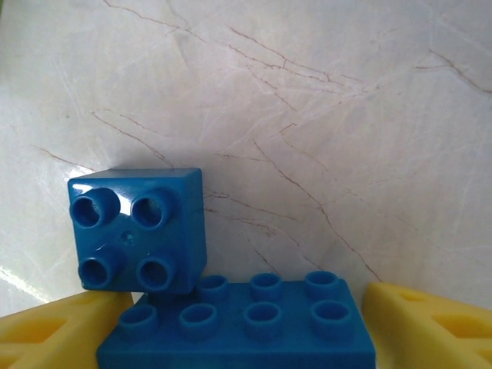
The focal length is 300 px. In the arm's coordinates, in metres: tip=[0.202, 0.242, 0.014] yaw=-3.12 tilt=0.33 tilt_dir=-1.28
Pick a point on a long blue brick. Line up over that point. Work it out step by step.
Long blue brick: at (246, 324)
Spot straight below the gripper: (247, 299)
Error right in the image ≈ 0.001 m
Error up in the image ≈ 0.006 m (as if seen from straight overhead; perspective puts the point's pixel below the landing spot)
Image right, in the arm's axes = (cos(yaw), sin(yaw)) = (cos(-3.12), sin(-3.12)) = (-1.000, -0.022)
Image up, in the arm's axes = (-sin(yaw), cos(yaw)) = (0.022, -1.000)
Move = error right × image right + error up × image up = 0.001 × (-1.000, -0.022) + 0.006 × (0.022, -1.000) = (-0.001, -0.006) m
Target = tip + move = (0.202, 0.242) + (-0.001, -0.006) = (0.201, 0.236) m
Length of the move = √((-0.001)² + (-0.006)²) = 0.006 m
Lined up already (within 0.02 m)? 0.006 < 0.02, so yes
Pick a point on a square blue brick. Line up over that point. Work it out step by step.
Square blue brick: at (138, 230)
Spot straight below the gripper: (247, 299)
Error right in the image ≈ -0.027 m
Error up in the image ≈ 0.026 m
Image right, in the arm's axes = (cos(yaw), sin(yaw)) = (cos(-3.12), sin(-3.12)) = (-1.000, -0.022)
Image up, in the arm's axes = (-sin(yaw), cos(yaw)) = (0.022, -1.000)
Move = error right × image right + error up × image up = -0.027 × (-1.000, -0.022) + 0.026 × (0.022, -1.000) = (0.028, -0.025) m
Target = tip + move = (0.202, 0.242) + (0.028, -0.025) = (0.230, 0.217) m
Length of the move = √(0.028² + (-0.025)²) = 0.038 m
Lined up already (within 0.02 m)? 0.038 ≥ 0.02, so no
